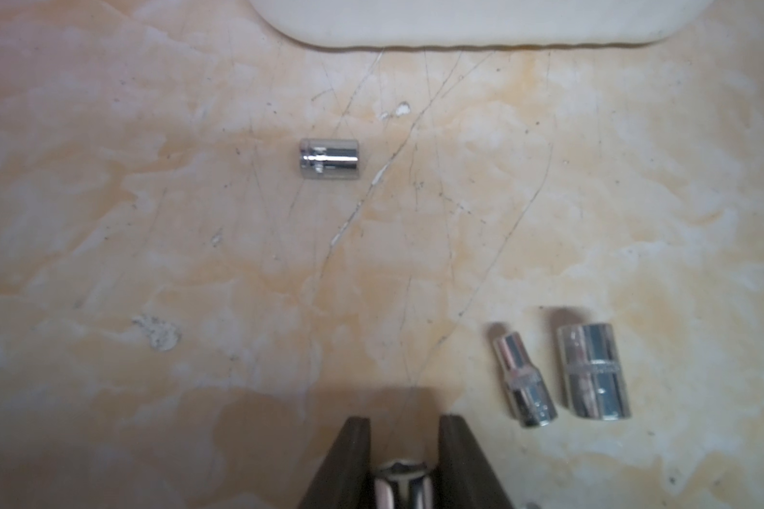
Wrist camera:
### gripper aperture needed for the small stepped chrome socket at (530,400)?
Something like 1 centimetre.

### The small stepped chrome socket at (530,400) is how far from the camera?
It's 10 centimetres away.

